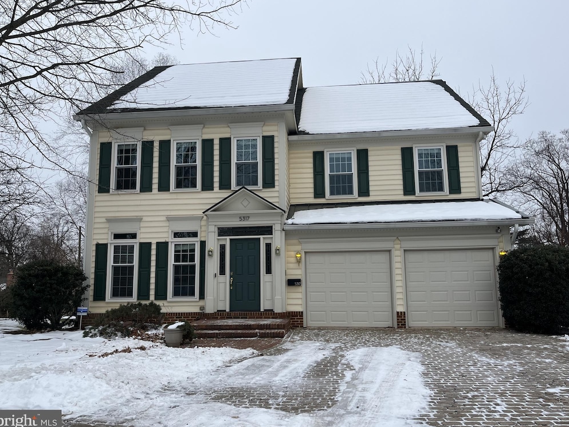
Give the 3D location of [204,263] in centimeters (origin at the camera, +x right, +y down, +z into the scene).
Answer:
(-221, 140, 1191)

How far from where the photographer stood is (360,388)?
5852mm

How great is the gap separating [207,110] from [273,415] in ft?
31.0

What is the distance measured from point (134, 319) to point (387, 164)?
8.35m

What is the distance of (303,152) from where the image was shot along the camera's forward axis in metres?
13.4

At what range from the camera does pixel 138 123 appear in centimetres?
1271

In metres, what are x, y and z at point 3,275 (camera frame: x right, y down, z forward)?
(-20.05, 4.45, 30.59)

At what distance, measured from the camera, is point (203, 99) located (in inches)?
509

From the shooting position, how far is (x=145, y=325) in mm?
10753

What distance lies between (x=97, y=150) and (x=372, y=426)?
37.2 ft

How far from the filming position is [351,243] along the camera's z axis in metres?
12.0

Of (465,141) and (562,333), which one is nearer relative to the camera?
(562,333)

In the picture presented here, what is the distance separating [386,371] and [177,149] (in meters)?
8.80

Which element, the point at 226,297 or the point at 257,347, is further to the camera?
the point at 226,297

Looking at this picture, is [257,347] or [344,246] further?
[344,246]

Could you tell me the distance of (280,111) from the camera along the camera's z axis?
39.6 ft

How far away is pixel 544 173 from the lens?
32256 mm

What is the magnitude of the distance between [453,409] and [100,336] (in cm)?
798

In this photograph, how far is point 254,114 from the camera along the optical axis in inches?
489

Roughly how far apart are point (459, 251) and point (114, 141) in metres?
10.4

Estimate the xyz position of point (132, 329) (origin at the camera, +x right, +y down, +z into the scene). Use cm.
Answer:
(-360, 274, 1014)
